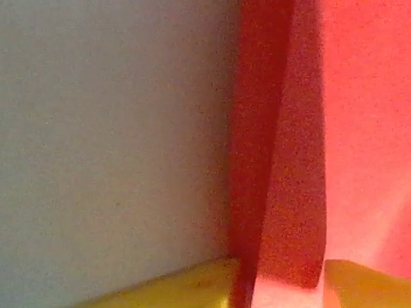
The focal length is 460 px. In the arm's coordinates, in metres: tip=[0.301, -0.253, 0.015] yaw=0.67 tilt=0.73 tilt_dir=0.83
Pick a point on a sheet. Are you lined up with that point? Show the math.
Sheet: at (370, 28)
Spot straight below the gripper: (273, 273)
Error right in the image ≈ 0.026 m
Error up in the image ≈ 0.047 m
Image right, in the arm's axes = (cos(yaw), sin(yaw)) = (cos(0.67), sin(0.67)) = (0.784, 0.621)
Image up, in the arm's axes = (-sin(yaw), cos(yaw)) = (-0.621, 0.784)
Move = error right * image right + error up * image up = 0.026 * (0.784, 0.621) + 0.047 * (-0.621, 0.784) = (-0.009, 0.053) m
Target = tip + move = (0.301, -0.253) + (-0.009, 0.053) = (0.292, -0.200) m
Distance to move = sqrt((-0.009)^2 + 0.053^2) = 0.054 m
Lined up (within 0.02 m)? 0.054 >= 0.02, so no
